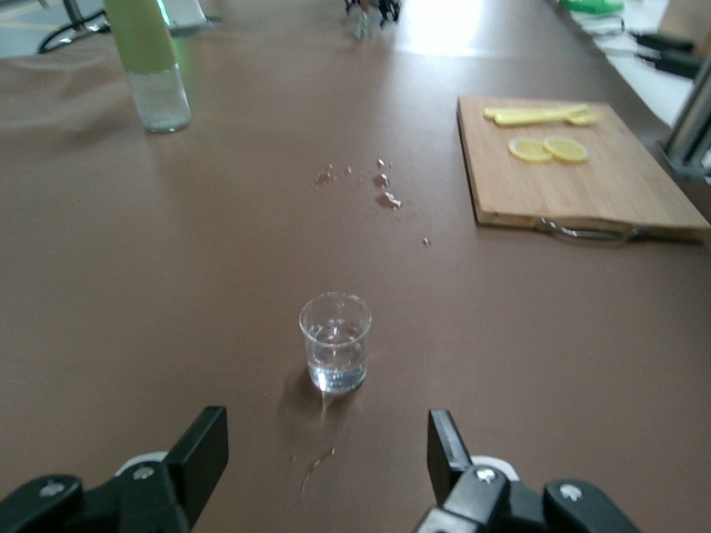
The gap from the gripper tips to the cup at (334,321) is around 199 mm.
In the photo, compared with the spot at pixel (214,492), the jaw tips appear higher.
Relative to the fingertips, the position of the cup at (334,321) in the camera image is higher.
